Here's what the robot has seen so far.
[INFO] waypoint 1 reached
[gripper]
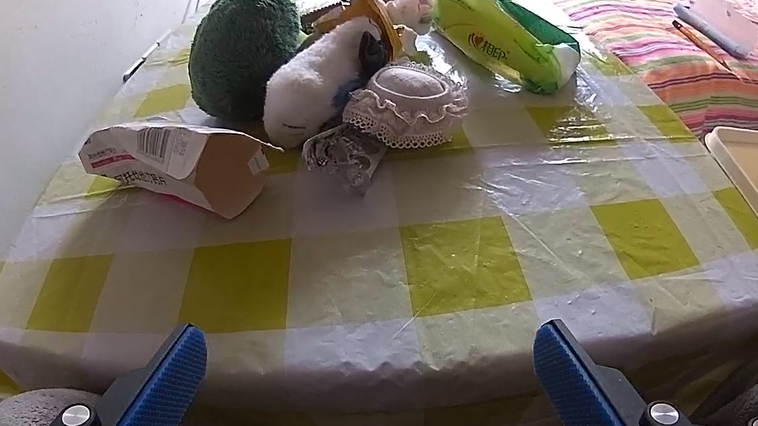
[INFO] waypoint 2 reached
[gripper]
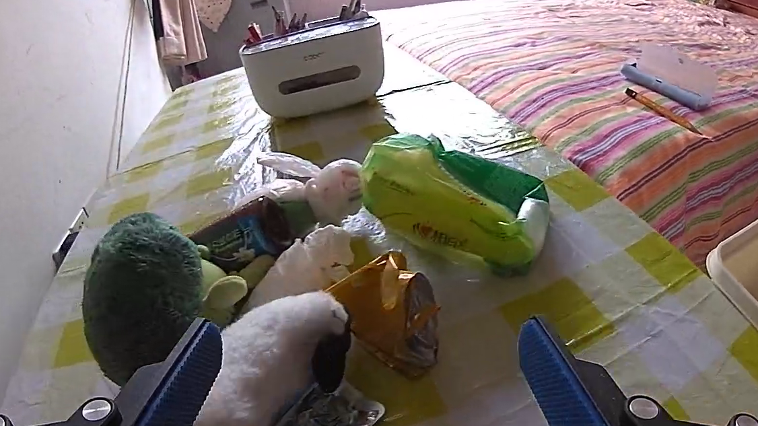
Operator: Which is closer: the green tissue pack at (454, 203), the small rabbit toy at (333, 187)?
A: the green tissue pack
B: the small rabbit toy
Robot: A: the green tissue pack
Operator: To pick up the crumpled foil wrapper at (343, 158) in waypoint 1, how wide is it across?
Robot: 3.1cm
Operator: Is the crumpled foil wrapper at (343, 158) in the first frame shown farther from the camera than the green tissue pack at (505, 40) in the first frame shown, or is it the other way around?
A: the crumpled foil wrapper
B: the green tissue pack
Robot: B: the green tissue pack
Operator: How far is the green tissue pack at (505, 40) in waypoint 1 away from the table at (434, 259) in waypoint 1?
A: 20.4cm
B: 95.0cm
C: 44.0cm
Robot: A: 20.4cm
